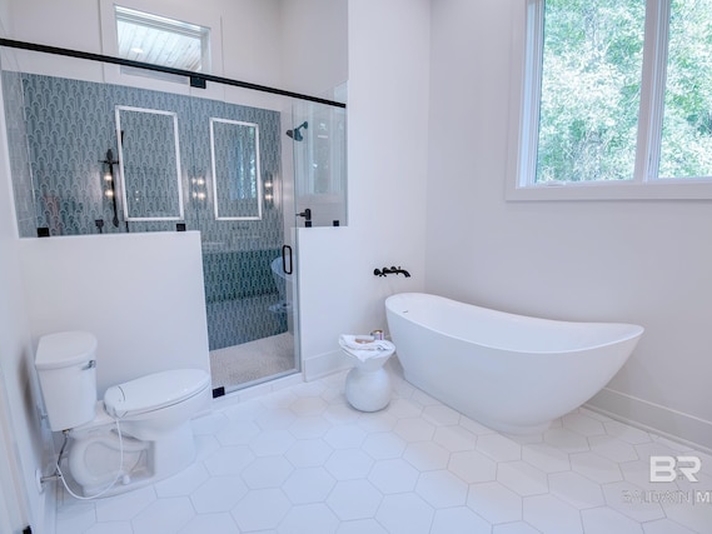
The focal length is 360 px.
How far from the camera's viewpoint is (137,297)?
6.87ft

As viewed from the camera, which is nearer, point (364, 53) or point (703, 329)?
point (703, 329)

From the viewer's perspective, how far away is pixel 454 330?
278cm

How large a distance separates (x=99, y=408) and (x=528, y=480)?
214 centimetres

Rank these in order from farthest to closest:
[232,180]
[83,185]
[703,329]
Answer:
[232,180] > [83,185] > [703,329]

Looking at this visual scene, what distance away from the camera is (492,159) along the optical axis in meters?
2.75

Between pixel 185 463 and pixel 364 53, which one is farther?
pixel 364 53

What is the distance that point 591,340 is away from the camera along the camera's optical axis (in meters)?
2.07

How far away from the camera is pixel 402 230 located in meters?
3.25

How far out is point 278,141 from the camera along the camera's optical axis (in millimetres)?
2804

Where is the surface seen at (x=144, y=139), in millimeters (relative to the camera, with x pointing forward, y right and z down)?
(2253, -1308, -793)

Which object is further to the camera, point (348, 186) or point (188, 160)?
point (348, 186)

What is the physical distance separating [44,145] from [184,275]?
1.01 metres

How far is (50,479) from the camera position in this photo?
1.69 metres

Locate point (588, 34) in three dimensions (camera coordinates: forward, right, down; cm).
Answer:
(227, 153, -152)

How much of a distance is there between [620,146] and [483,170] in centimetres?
91

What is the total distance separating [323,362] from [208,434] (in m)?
0.98

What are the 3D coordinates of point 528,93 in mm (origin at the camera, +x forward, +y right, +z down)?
(2516, 1249, -1254)

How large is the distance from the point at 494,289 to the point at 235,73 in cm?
308

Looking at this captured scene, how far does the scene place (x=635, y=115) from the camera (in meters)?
2.08

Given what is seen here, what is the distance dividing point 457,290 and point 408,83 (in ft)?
6.15

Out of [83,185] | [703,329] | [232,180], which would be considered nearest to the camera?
[703,329]

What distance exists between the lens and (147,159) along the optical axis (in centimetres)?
228
